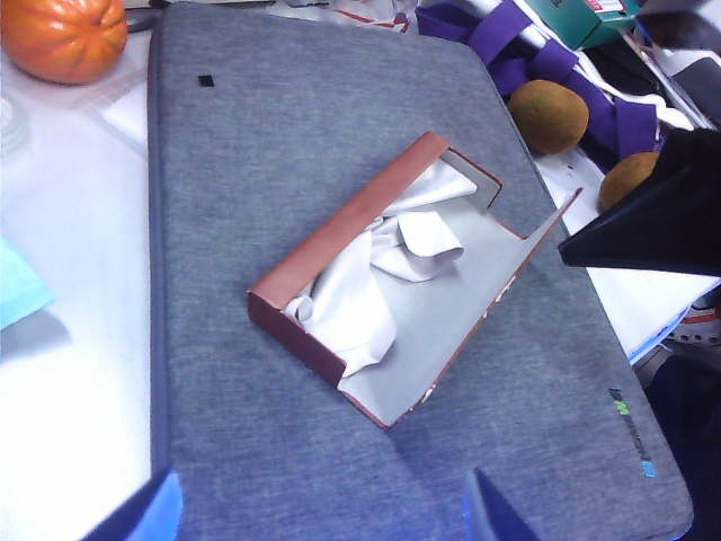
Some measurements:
Q: How much is the distance from pixel (564, 388) to pixel (18, 259) in cm?
A: Approximately 29 centimetres
Q: Along the viewing direction, how far away is pixel (506, 195) in cm?
A: Approximately 36 centimetres
Q: Next: pixel (601, 40) or pixel (18, 259), which is closer to the camera?
A: Pixel (18, 259)
Q: Any idea how far pixel (131, 76) is from pixel (149, 318) in cm?
A: Approximately 20 centimetres
Q: Depth reading at pixel (564, 388) in cm?
A: Approximately 29 centimetres
Q: Pixel (426, 150) is how far from the camera in cm?
A: Approximately 31 centimetres
